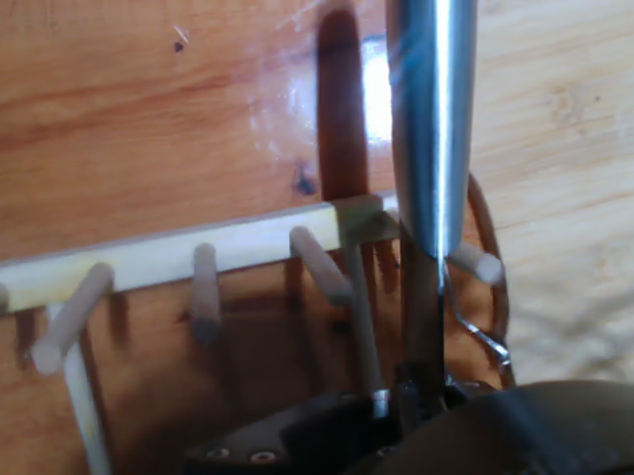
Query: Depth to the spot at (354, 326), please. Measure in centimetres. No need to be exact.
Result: 29 centimetres
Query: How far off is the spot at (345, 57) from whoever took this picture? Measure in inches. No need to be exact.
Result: 11 inches
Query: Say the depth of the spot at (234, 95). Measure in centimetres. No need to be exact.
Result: 29 centimetres
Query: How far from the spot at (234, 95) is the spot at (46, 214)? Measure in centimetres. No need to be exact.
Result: 11 centimetres
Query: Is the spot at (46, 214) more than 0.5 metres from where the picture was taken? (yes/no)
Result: No
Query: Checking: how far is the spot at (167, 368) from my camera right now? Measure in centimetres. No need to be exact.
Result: 29 centimetres
